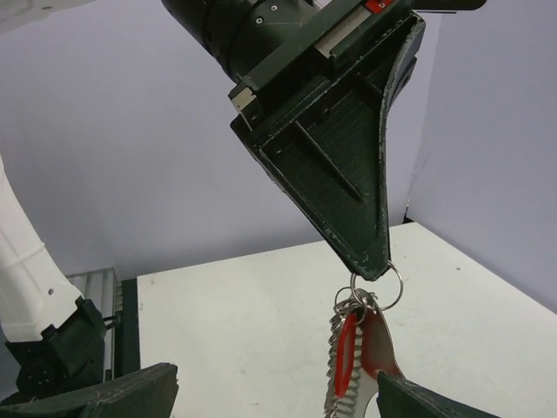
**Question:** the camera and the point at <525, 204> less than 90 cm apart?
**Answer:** yes

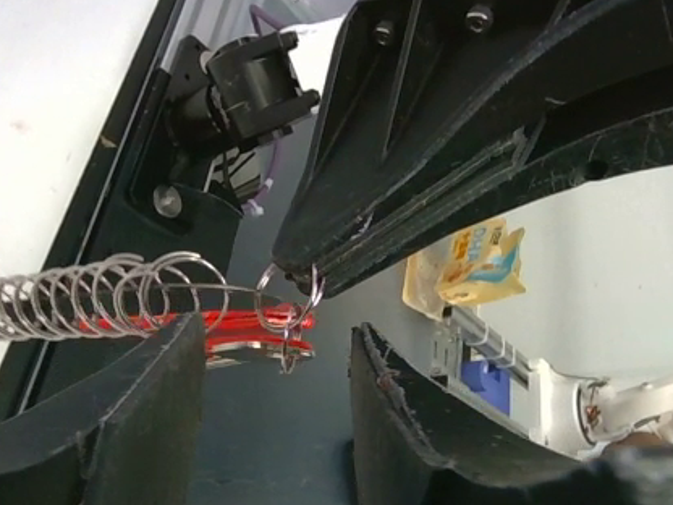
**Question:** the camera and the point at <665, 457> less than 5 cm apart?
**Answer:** yes

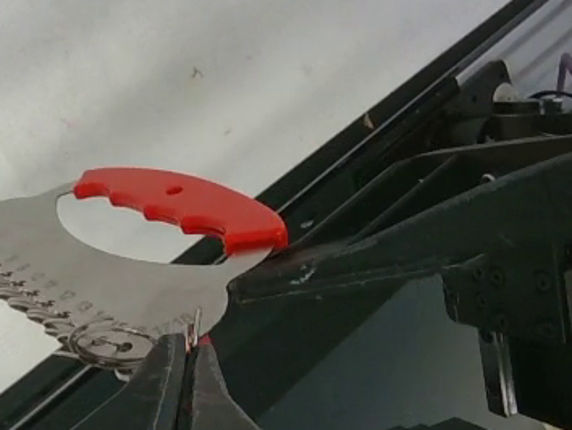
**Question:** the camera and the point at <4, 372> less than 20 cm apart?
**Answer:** no

